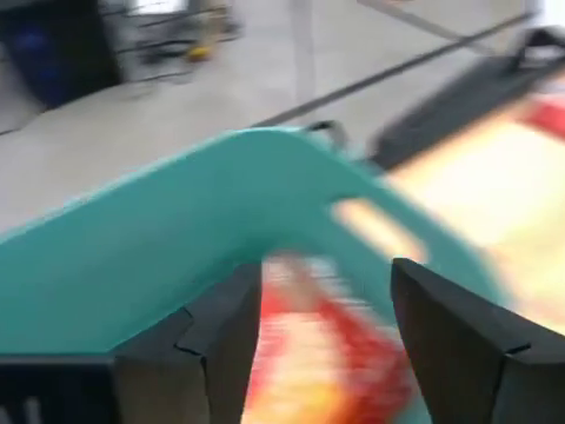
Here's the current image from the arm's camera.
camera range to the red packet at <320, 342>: 253 mm
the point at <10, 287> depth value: 191 mm
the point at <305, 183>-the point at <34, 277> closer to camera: the point at <34, 277>
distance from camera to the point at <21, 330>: 205 mm
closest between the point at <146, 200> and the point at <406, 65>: the point at <146, 200>
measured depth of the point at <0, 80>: 2332 mm
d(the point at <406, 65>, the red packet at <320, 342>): 2488 mm
